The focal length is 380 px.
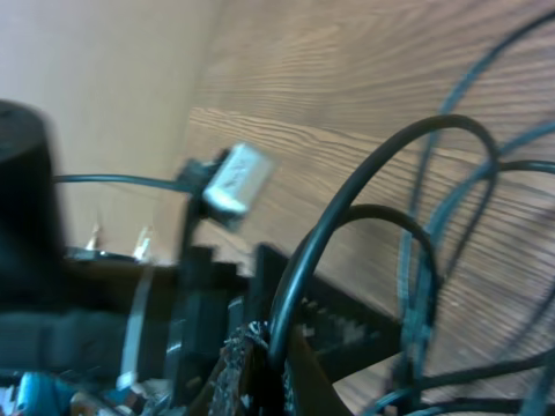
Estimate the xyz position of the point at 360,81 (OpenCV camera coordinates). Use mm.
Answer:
(82, -126, 370)

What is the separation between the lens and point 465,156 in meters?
0.258

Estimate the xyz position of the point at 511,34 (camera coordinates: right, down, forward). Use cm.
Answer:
(15.9, -11.8, 25.0)

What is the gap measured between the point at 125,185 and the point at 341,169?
23.54 inches

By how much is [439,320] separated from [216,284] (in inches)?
6.27

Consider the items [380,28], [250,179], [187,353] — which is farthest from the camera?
[380,28]

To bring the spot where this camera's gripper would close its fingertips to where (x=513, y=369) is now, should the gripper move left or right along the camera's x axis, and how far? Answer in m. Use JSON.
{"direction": "right", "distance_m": 0.130}

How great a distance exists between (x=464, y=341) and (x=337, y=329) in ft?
0.385

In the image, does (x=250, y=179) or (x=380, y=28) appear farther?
(x=380, y=28)

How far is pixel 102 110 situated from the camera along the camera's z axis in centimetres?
75.6

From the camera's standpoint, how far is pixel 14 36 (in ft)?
2.163

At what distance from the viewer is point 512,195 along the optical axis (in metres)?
0.226

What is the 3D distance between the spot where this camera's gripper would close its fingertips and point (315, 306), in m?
0.068

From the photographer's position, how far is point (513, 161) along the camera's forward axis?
0.755 feet

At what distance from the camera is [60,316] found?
0.162 meters

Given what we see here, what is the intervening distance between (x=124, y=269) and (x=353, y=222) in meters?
0.207

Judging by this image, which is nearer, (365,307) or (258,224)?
(365,307)

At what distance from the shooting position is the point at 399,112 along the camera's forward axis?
318 millimetres

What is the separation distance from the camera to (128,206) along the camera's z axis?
82.9 centimetres

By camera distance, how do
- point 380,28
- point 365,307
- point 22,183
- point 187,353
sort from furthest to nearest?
point 380,28 > point 365,307 > point 187,353 > point 22,183

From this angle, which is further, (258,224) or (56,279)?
(258,224)

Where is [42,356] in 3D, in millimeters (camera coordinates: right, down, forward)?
(-100, 63, 159)

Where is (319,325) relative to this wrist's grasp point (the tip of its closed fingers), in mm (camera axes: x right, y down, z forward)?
(18, 15, 64)

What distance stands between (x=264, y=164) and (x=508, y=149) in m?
0.157

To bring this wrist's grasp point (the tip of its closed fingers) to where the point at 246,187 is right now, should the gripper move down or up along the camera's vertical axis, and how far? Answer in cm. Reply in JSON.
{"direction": "up", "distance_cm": 4.5}

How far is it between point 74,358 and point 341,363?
0.115 metres

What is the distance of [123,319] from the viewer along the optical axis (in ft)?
0.545
